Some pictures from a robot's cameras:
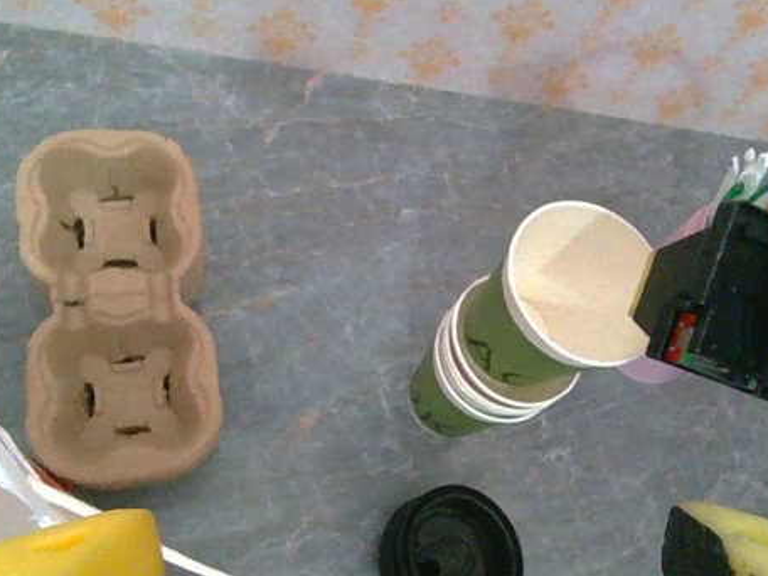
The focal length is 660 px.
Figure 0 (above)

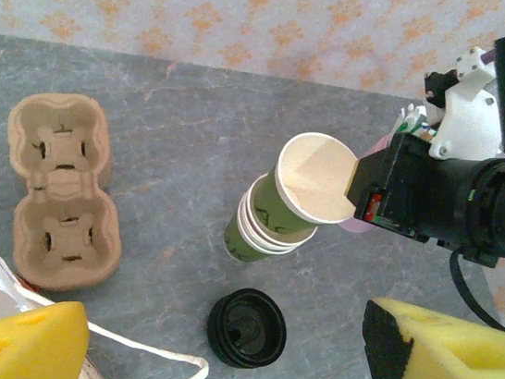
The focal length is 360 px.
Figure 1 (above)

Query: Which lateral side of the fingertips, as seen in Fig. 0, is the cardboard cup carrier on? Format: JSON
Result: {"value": "left"}
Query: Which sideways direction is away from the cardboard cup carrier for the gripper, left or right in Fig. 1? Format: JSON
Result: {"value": "right"}
